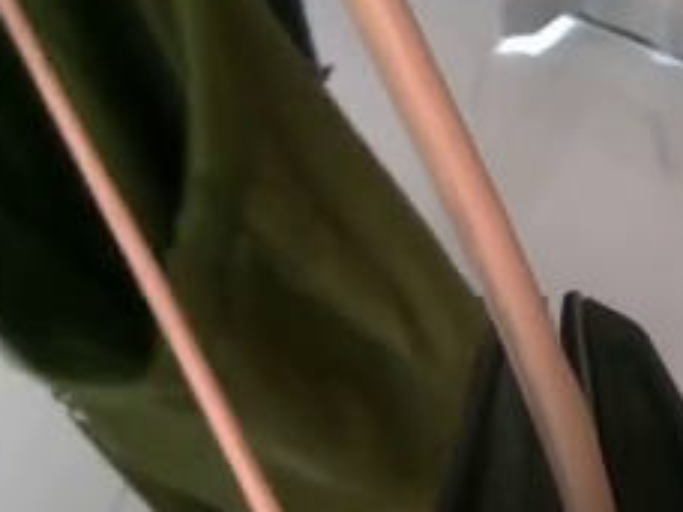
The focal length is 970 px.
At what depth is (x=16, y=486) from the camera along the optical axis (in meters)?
1.317

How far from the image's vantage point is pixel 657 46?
5.133ft

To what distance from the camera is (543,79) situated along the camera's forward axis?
1.579m

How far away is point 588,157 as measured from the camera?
4.829 ft

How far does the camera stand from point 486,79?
1.600 m

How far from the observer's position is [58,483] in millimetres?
1308

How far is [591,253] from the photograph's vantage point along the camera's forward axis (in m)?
1.368

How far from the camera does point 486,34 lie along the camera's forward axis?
1.659 metres

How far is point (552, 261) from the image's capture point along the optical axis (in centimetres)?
136.5
